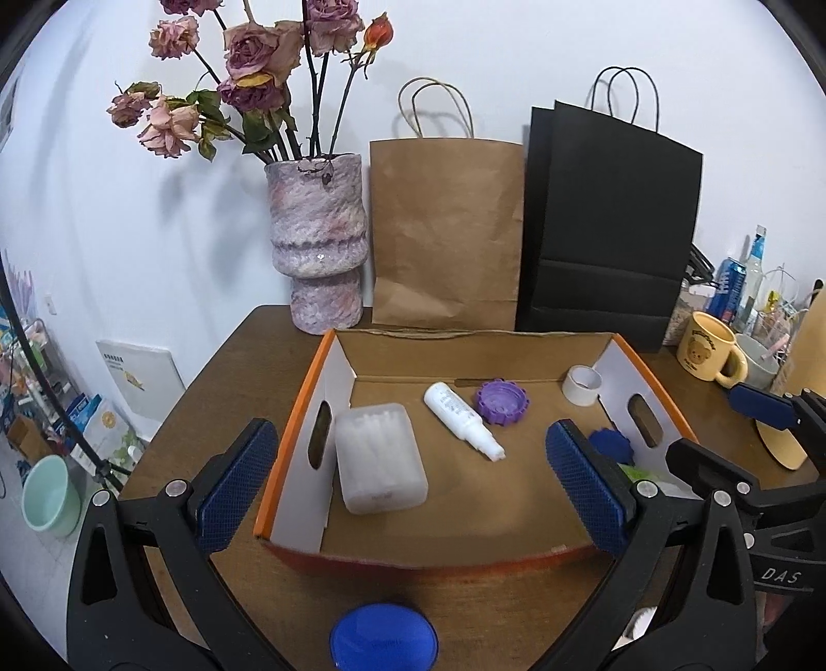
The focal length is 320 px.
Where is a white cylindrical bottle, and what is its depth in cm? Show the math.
Position in the image: (462, 419)
Edge pixels: (454, 434), (476, 412)
Apparent span = √((476 - 454)² + (434 - 412)²) = 31 px
Real span ≈ 2.8 cm
Depth = focal length · real span / apparent span = 320 · 2.8 / 31 = 28.9 cm
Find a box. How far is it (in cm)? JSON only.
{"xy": [305, 403], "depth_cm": 22.9}
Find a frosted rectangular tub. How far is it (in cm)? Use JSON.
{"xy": [380, 458], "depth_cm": 22.4}
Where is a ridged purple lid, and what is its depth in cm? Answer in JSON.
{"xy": [502, 401], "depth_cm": 29.9}
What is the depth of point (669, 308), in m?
0.366
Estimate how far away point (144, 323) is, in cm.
58.7
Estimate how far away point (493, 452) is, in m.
0.252
